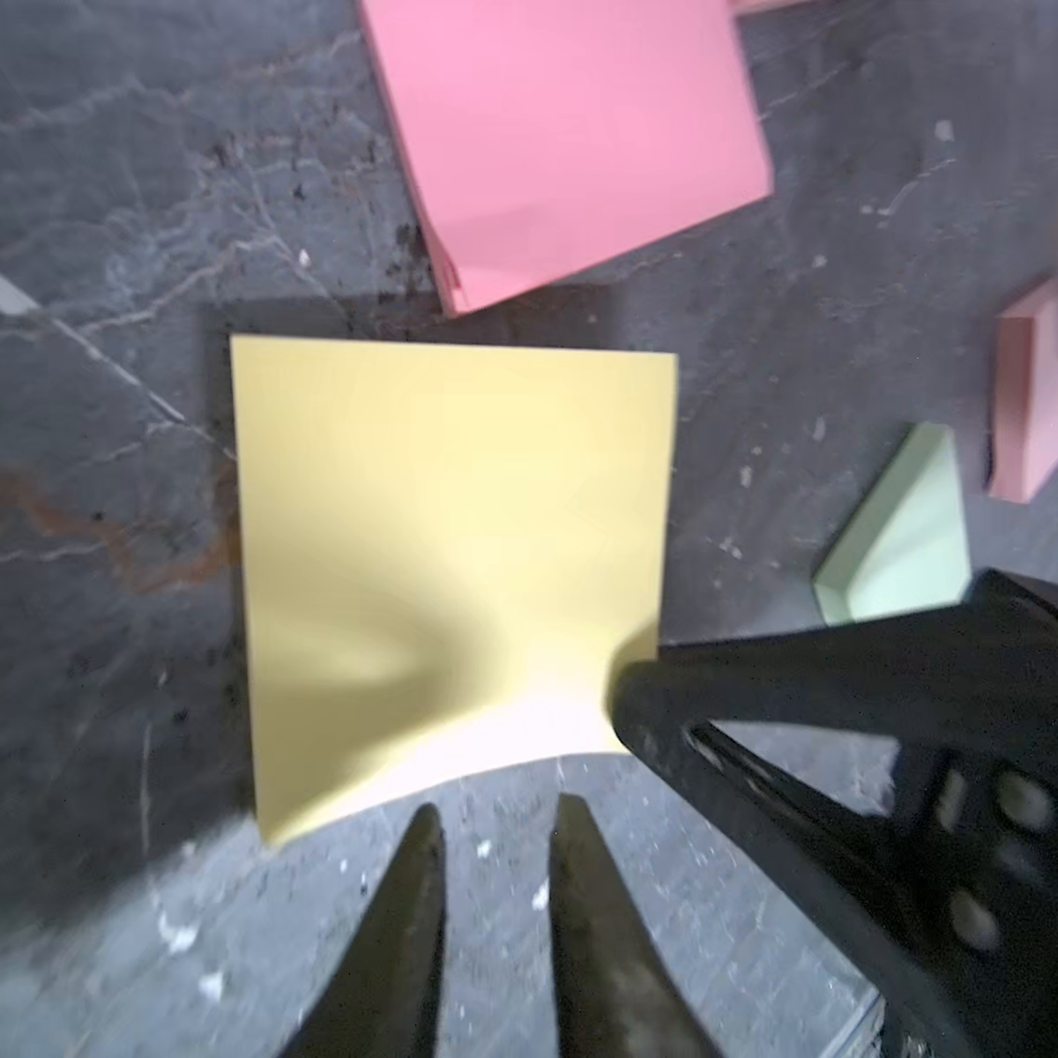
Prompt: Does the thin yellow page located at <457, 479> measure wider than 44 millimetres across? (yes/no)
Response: Yes

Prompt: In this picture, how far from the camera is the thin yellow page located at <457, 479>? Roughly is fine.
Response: 10 centimetres or so.

